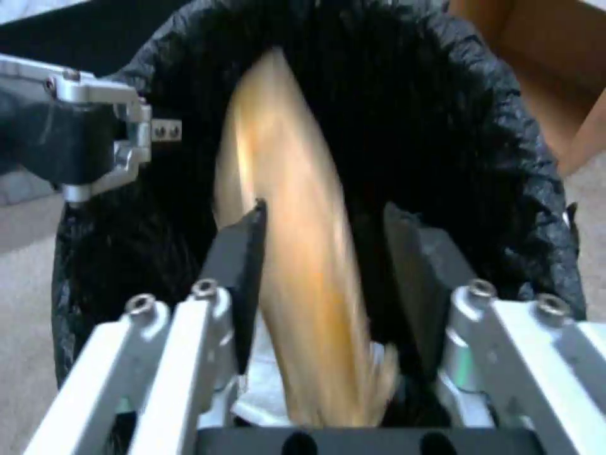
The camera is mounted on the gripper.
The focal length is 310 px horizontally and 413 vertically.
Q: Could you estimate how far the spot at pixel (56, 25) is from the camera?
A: 47.1 cm
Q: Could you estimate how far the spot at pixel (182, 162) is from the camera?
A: 23.2 cm
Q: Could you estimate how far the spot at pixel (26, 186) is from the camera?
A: 60.2 cm
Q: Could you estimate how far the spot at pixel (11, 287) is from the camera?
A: 52.2 cm
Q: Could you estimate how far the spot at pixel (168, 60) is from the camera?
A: 20.2 cm
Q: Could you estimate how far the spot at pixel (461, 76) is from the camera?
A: 20.0 cm
